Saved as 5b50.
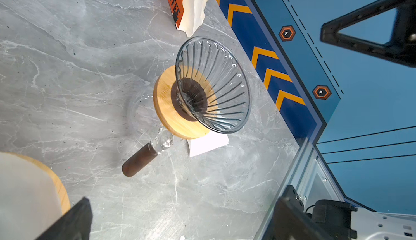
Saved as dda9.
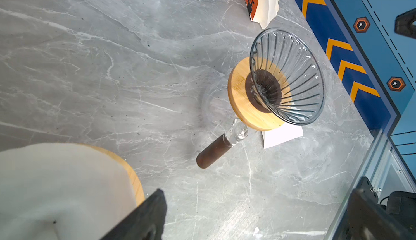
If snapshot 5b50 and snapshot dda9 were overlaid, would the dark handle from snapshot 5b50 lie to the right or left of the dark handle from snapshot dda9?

Left.

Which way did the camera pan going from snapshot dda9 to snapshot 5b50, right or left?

Right.

